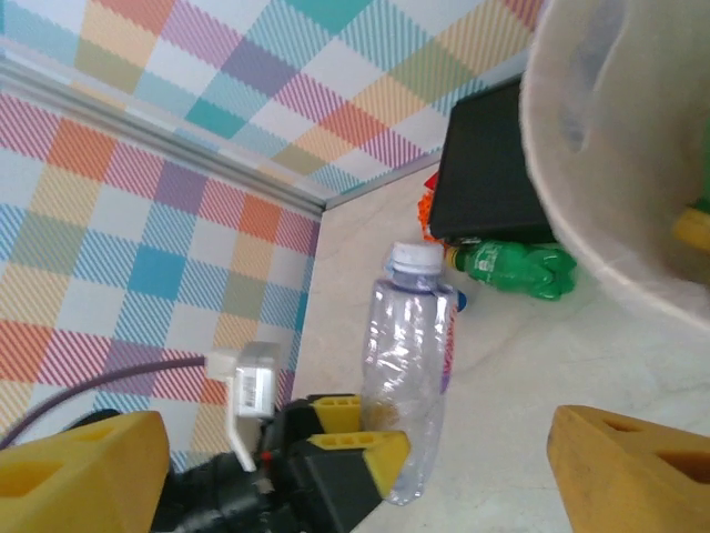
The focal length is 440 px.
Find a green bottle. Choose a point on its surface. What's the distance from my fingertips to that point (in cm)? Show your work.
Where the fingertips would meet: at (356, 432), depth: about 9.3 cm
Green bottle: at (516, 269), depth: about 47.5 cm
Ahead = object depth - fingertip depth = 47.5 - 9.3 = 38.2 cm
Right of the fingertips: about 18.1 cm
Down from the fingertips: about -3.4 cm
Total distance = sqrt(ahead^2 + right^2 + down^2) = sqrt(38.2^2 + 18.1^2 + (-3.4)^2) = 42.4 cm
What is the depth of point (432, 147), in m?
0.747
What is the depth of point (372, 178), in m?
0.881
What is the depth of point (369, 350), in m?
0.309
